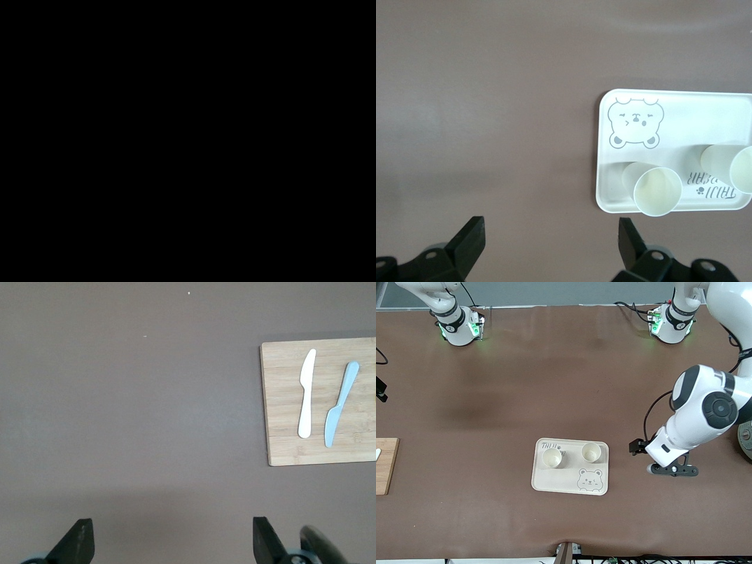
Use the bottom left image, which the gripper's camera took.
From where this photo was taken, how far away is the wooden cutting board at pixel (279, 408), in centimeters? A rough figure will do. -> roughly 51 cm
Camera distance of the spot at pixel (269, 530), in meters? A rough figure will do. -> roughly 0.13 m
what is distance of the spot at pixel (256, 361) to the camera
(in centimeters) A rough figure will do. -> roughly 53 cm
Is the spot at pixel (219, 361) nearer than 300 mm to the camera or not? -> no
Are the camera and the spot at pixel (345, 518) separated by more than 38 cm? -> yes
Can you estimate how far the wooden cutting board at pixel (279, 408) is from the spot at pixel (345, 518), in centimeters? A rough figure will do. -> roughly 24 cm
